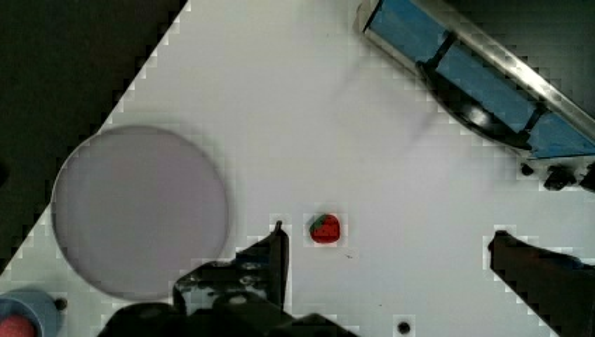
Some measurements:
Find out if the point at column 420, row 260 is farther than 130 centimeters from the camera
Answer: No
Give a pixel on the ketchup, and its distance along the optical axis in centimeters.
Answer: No ketchup in this image
